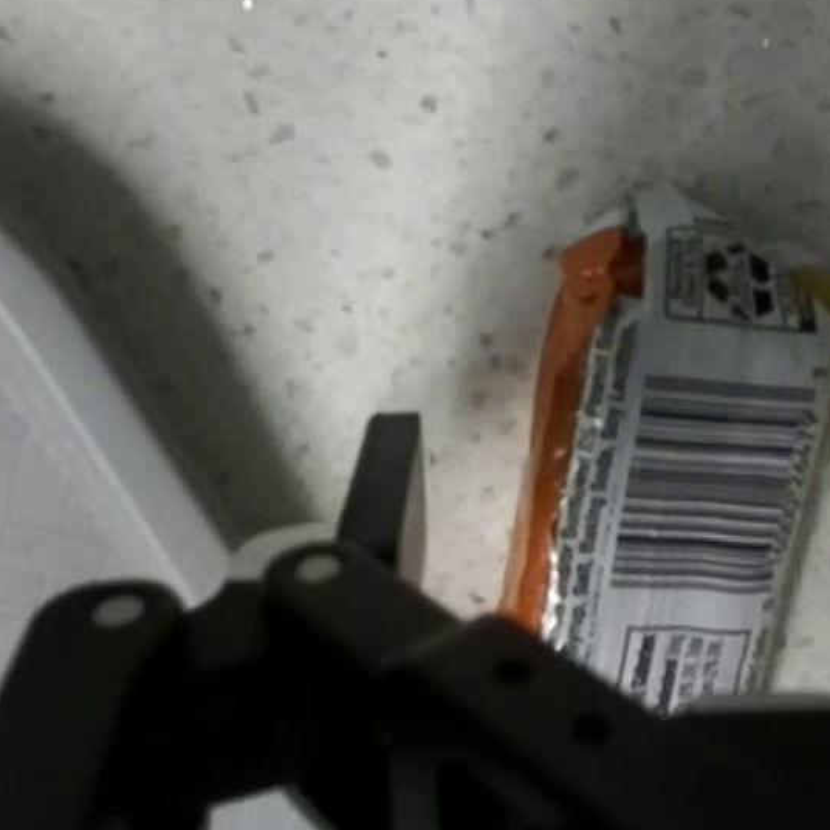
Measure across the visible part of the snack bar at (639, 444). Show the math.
Real size: about 4.0 cm
Edge pixels: (534, 423), (812, 481)
Size in pixels = sqrt((812 - 534)^2 + (481 - 423)^2) = 284 px
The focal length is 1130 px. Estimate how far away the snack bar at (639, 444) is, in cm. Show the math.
Depth = focal length * real size / size in pixels = 1130 * 4.0 / 284 = 15.9 cm
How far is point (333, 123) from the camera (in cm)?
16.2
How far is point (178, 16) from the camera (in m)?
0.155
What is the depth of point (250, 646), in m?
0.109
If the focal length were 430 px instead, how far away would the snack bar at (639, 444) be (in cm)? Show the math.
Depth = focal length * real size / size in pixels = 430 * 4.0 / 284 = 6.1 cm
